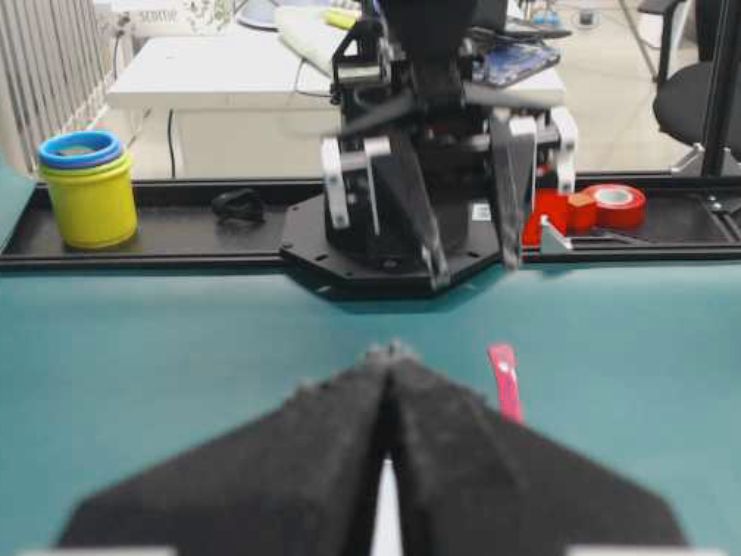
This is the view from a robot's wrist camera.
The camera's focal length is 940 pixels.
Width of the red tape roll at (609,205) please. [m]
roughly 0.045 m

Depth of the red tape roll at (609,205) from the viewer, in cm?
Close to 86.5 cm.

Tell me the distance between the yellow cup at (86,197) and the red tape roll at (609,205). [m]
Roughly 0.471 m.

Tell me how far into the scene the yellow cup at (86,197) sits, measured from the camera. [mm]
Roughly 817 mm from the viewpoint.

